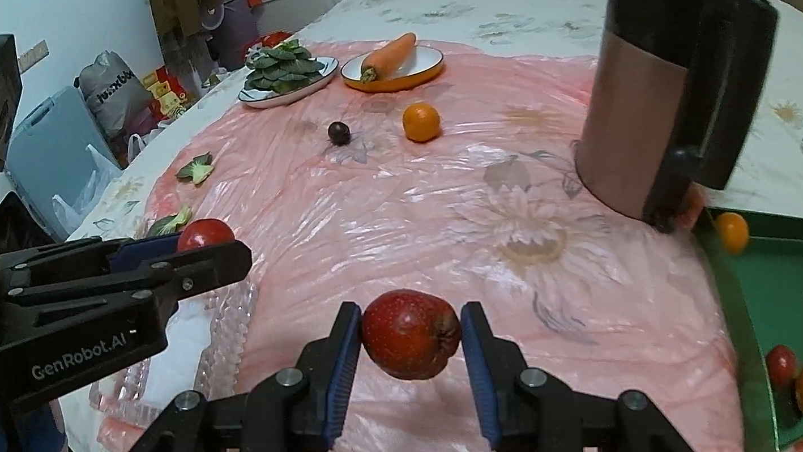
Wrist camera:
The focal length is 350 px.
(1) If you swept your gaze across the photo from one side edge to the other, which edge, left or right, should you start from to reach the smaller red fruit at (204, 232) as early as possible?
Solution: left
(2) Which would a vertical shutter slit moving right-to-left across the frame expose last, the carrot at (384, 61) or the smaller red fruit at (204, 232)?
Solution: the smaller red fruit
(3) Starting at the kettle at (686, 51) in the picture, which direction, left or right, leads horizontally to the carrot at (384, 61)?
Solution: left
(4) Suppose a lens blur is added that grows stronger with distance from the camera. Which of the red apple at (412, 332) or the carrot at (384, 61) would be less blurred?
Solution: the red apple
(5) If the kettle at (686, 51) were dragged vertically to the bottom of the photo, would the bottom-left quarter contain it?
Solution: no
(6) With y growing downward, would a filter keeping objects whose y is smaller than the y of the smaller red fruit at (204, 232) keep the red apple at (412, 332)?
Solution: no
